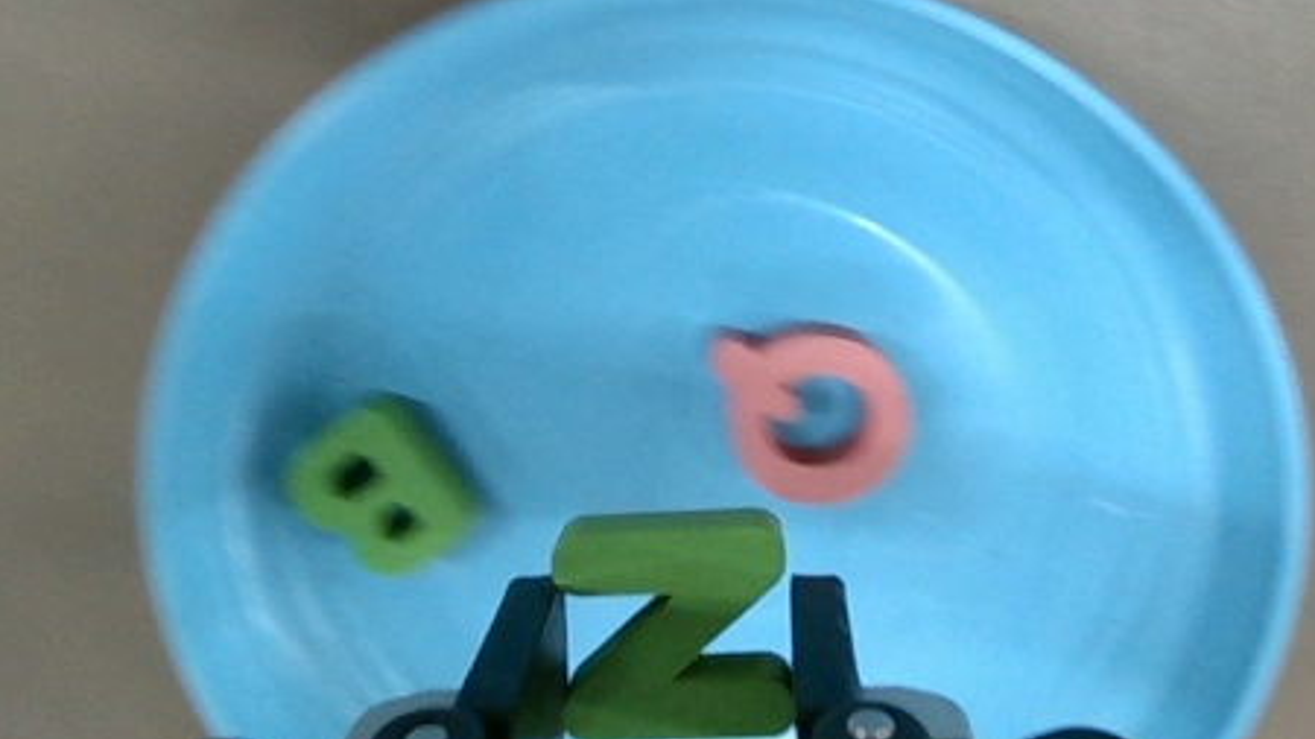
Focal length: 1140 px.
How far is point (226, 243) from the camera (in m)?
0.183
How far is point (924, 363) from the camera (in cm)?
20.4
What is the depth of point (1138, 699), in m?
0.203
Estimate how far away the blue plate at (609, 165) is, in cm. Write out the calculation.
True span ≈ 18.6 cm
Opposite edges: (155, 359), (1291, 377)
Span in the image = sqrt((1291 - 155)^2 + (377 - 359)^2) = 1136 px
Distance = focal length * true span / span in the image = 1140 * 18.6 / 1136 = 18.7 cm
